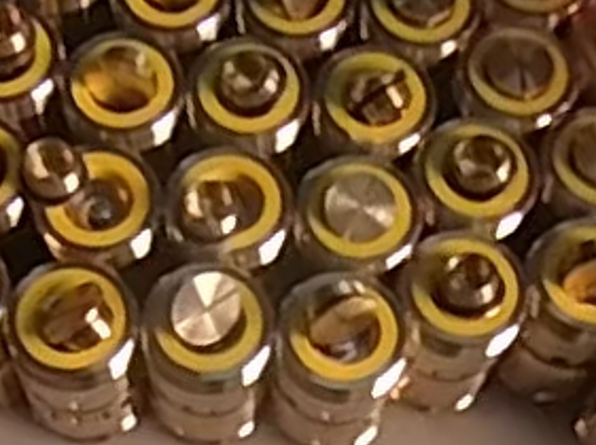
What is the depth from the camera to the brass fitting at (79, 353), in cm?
40.0
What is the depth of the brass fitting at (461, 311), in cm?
41.1
